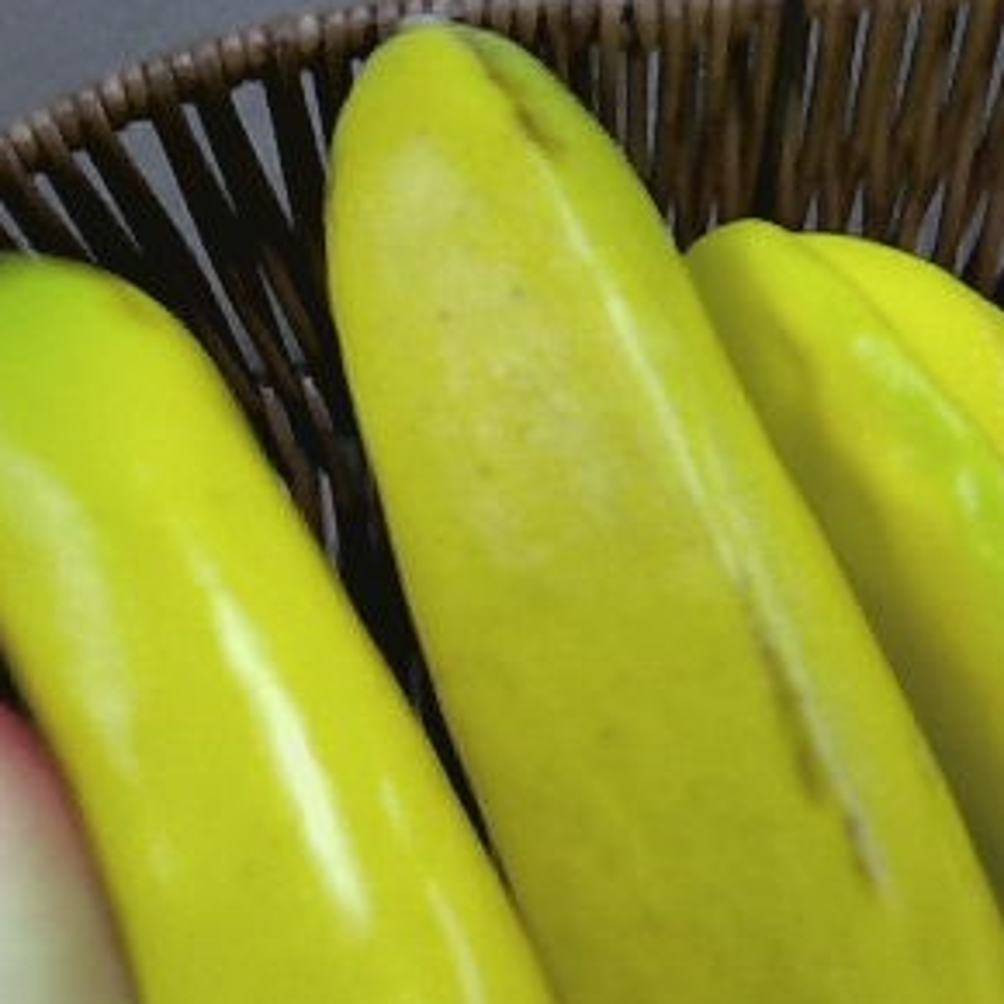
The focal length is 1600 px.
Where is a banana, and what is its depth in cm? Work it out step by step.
Position in the image: (732, 843)
Endpoints: (488, 827), (880, 651)
Apparent span = √((880 − 488)² + (827 − 651)²) = 430 px
Real span ≈ 3.3 cm
Distance from the camera = focal length × real span ÷ apparent span = 1600 × 3.3 ÷ 430 = 12.3 cm
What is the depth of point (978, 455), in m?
0.137
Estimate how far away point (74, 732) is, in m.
0.131
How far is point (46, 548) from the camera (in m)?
0.136
